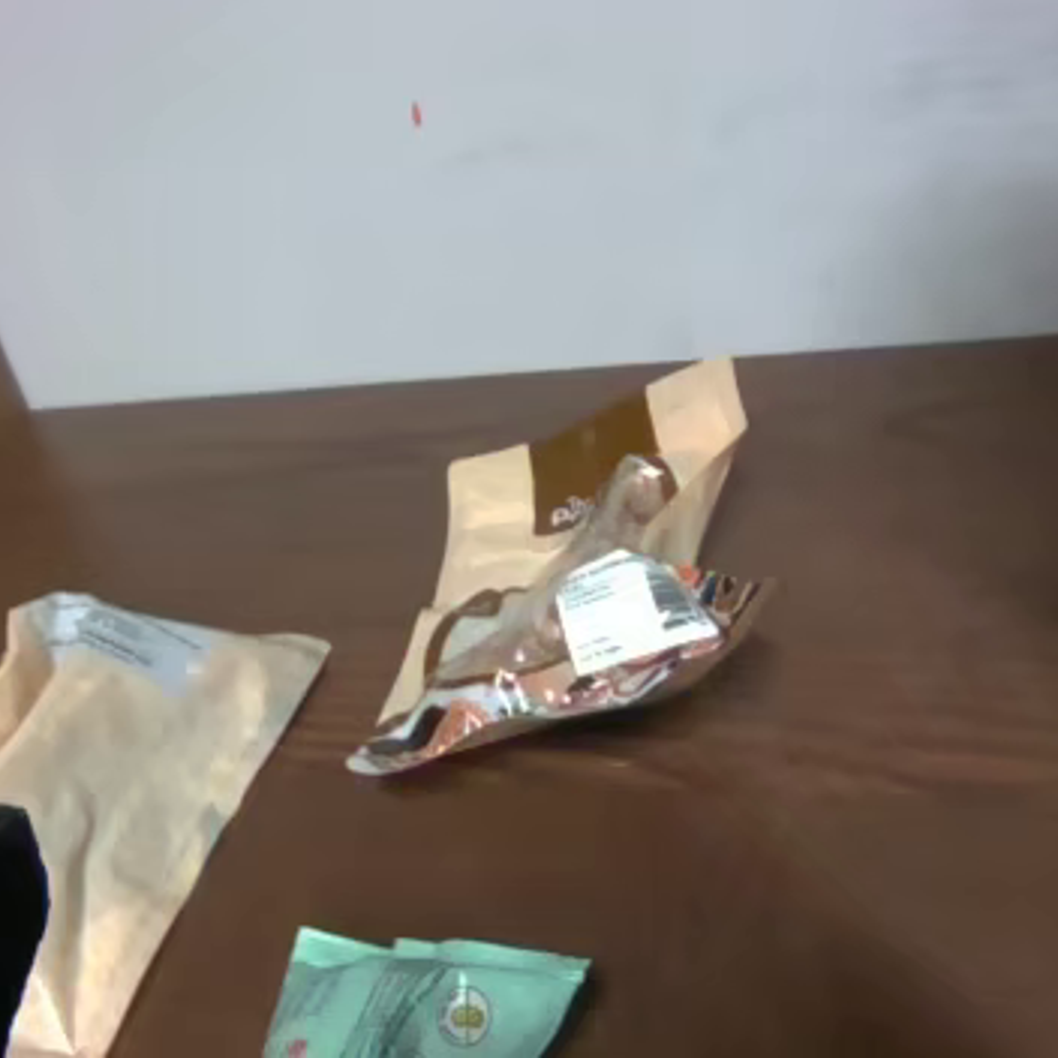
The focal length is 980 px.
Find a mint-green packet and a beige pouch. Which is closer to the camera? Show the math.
Mint-green packet: pixel (422, 999), depth ≈ 23.2 cm
Beige pouch: pixel (121, 722), depth ≈ 35.1 cm
Compare the depths: 23.2 < 35.1
Closer to the camera: mint-green packet
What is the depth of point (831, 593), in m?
0.399
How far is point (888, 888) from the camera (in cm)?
28.0
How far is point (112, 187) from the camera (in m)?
0.637
